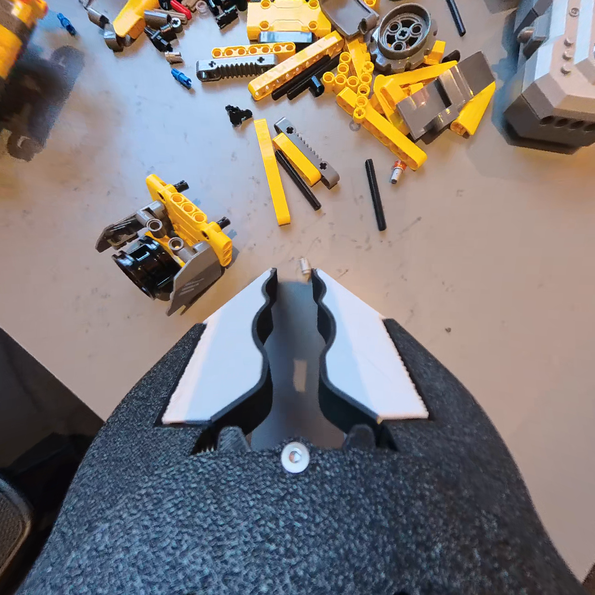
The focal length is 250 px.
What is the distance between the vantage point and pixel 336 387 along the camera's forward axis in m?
0.070

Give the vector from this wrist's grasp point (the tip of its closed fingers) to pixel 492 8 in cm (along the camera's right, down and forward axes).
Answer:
(13.5, -18.5, 1.9)

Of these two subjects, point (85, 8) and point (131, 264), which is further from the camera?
point (85, 8)

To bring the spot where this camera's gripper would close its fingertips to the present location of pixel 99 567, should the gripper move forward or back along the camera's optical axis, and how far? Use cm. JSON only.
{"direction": "back", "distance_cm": 11.5}

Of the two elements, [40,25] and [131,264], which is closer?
[131,264]

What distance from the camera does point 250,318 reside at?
0.317ft

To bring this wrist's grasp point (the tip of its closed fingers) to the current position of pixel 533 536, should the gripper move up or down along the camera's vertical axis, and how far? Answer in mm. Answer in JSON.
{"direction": "down", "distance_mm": 57}

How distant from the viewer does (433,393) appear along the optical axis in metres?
0.069

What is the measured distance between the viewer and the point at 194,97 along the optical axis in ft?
0.562

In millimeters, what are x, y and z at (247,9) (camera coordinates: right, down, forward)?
(-34, -195, 168)

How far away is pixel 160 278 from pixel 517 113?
22.8 centimetres

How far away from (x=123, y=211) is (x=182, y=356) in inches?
5.38

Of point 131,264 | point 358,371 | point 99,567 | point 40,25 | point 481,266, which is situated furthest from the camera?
point 40,25

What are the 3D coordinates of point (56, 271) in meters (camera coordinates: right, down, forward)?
(-0.155, -0.017, 0.160)

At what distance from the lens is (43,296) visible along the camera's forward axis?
6.25 inches

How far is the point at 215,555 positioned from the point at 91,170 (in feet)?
0.717

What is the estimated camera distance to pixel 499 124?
16.4 centimetres

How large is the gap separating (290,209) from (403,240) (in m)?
0.075

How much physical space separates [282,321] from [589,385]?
0.183 meters

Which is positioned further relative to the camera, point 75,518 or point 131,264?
point 131,264

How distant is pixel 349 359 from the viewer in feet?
0.262

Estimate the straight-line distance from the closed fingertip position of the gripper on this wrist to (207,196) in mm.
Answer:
79

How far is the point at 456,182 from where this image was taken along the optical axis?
161mm

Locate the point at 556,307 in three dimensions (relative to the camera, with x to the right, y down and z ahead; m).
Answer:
(0.157, 0.006, 0.151)

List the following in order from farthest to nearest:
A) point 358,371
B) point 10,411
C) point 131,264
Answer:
point 10,411 > point 131,264 > point 358,371

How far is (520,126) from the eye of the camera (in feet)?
0.497
